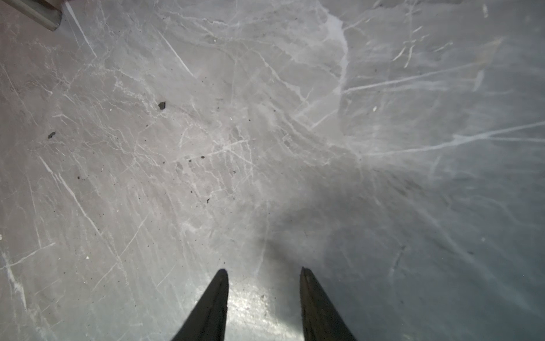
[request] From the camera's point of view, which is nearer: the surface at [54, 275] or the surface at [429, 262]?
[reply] the surface at [429, 262]
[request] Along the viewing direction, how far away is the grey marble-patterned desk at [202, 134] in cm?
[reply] 14.5 cm
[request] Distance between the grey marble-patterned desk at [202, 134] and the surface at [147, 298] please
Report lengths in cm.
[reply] 11.9 cm
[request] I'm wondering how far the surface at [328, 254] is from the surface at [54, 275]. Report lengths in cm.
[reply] 23.6 cm
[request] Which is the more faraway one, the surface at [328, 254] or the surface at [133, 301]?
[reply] the surface at [133, 301]
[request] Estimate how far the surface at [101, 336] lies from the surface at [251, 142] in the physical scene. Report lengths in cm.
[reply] 18.0 cm
